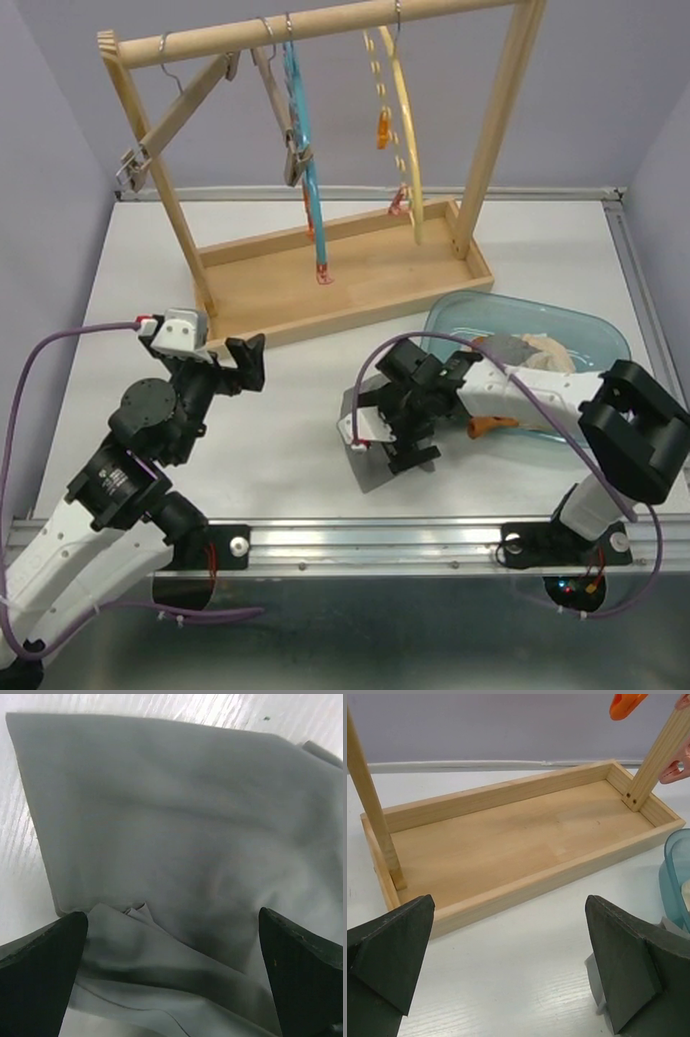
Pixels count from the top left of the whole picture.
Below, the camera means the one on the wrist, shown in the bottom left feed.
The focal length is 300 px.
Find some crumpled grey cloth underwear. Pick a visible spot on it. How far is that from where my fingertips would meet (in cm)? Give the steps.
Where the fingertips would meet: pixel (171, 915), depth ~ 14.9 cm
Crumpled grey cloth underwear: pixel (196, 830), depth ~ 14.8 cm
Ahead = object depth - fingertip depth = 14.8 - 14.9 = -0.1 cm
Right of the fingertips ~ 1.2 cm
Down from the fingertips ~ -4.2 cm
Distance = sqrt(ahead**2 + right**2 + down**2) = sqrt((-0.1)**2 + 1.2**2 + (-4.2)**2) = 4.4 cm
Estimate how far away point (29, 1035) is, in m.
0.094
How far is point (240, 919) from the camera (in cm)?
16.5
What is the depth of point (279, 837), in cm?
15.1
